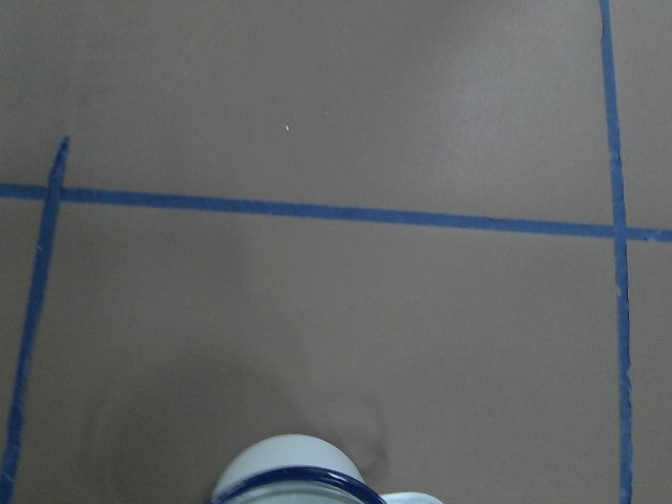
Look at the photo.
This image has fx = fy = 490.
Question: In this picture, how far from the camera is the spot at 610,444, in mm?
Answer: 335

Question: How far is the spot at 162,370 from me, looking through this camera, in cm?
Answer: 31.0

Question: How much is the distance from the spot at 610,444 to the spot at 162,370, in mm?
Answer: 306

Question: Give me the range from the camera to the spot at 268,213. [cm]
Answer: 33.1

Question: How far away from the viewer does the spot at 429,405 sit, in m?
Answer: 0.325

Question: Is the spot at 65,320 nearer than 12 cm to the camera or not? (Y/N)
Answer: N

